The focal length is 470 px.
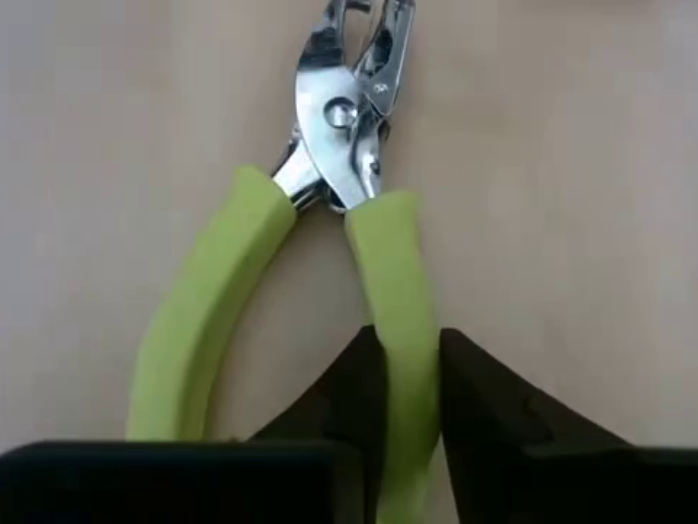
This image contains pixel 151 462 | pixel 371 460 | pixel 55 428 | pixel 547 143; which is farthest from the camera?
pixel 547 143

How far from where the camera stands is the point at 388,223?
0.340 feet

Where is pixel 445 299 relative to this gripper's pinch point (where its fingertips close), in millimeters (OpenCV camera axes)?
(10, -11, 5)

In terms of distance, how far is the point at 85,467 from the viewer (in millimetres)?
36

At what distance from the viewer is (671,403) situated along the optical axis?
0.355ft

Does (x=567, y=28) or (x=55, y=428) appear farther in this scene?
(x=567, y=28)

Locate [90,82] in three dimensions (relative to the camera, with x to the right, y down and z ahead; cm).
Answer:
(-7.0, -4.8, 12.8)

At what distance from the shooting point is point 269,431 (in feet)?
0.201

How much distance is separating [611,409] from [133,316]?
0.114 meters

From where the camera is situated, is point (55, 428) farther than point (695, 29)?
No

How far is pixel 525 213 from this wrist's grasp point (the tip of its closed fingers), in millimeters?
47

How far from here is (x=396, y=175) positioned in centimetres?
12.2

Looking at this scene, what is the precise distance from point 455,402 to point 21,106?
0.433 feet

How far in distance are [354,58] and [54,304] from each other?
9.8 centimetres

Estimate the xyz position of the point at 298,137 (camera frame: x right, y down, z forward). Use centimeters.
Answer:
(-1.2, -2.9, 11.1)

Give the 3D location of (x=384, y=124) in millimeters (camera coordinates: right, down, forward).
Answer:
(9, -33, 114)

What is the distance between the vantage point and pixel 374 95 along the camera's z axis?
0.114 metres

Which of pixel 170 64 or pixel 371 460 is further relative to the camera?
pixel 170 64

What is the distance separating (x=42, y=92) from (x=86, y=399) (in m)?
0.082

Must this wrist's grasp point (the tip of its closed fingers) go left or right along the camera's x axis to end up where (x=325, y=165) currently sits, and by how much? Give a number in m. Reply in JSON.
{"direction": "left", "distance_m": 0.019}

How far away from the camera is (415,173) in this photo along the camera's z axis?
0.402 ft

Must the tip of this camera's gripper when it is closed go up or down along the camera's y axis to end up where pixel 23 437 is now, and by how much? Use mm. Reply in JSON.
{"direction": "down", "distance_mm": 19}

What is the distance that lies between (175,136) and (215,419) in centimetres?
7.3

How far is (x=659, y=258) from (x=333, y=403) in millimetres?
97

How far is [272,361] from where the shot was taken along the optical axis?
0.349 ft

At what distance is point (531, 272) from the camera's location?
0.378ft

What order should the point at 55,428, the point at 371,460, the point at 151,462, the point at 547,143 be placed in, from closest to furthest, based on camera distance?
the point at 151,462 < the point at 371,460 < the point at 55,428 < the point at 547,143
